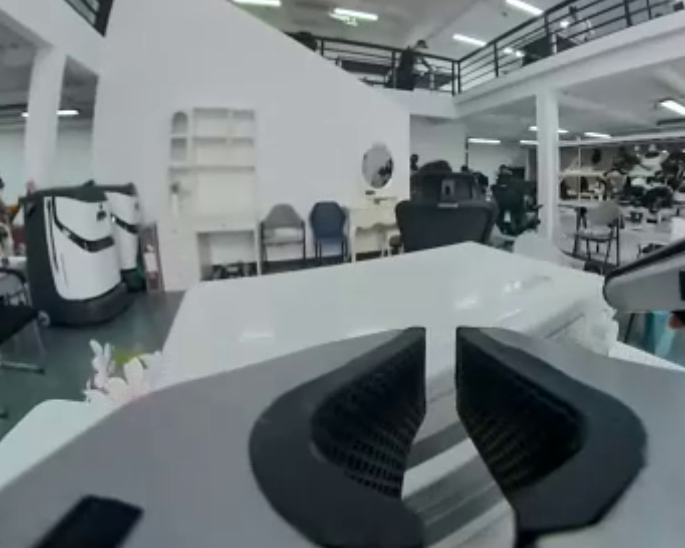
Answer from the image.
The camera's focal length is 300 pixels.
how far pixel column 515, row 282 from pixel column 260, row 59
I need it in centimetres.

Approximately 375 cm.

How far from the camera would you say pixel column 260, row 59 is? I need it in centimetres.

Approximately 296 cm.

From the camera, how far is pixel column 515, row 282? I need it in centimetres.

Approximately 31 cm.

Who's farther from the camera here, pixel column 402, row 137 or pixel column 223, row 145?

Pixel column 402, row 137.

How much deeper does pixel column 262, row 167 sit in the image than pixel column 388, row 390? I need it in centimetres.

Approximately 318 cm.

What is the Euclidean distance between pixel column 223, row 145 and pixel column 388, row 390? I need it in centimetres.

Approximately 354 cm.

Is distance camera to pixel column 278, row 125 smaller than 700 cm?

Yes.

